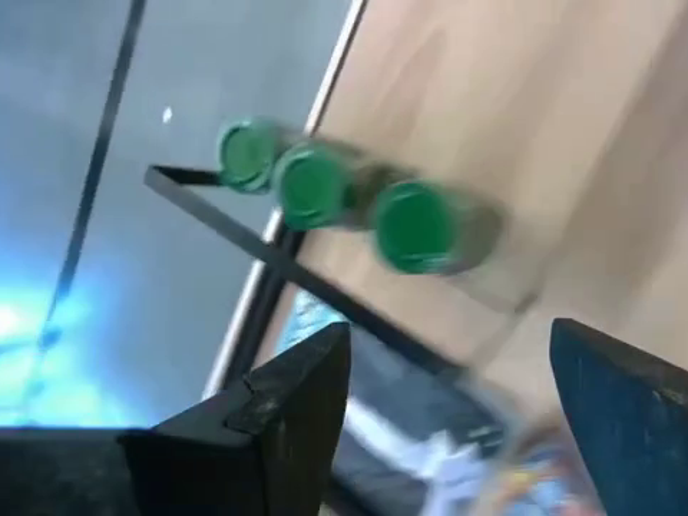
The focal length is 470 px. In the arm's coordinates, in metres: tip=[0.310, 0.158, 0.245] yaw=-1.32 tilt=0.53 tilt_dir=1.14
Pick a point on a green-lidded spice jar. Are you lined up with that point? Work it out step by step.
Green-lidded spice jar: pixel (436, 222)
Going straight down, the gripper lands at: (562, 280)
Error right in the image ≈ -0.044 m
Error up in the image ≈ 0.035 m
Image right, in the arm's axes = (cos(yaw), sin(yaw)) = (cos(-1.32), sin(-1.32)) = (0.248, -0.969)
Image up, in the arm's axes = (-sin(yaw), cos(yaw)) = (0.969, 0.248)
Move = error right · image right + error up · image up = -0.044 · (0.248, -0.969) + 0.035 · (0.969, 0.248) = (0.023, 0.051) m
New position = tip + move = (0.310, 0.158) + (0.023, 0.051) = (0.333, 0.209) m
Length of the move = √(0.023² + 0.051²) = 0.056 m
Lined up (within 0.02 m)? 0.056 ≥ 0.02, so no
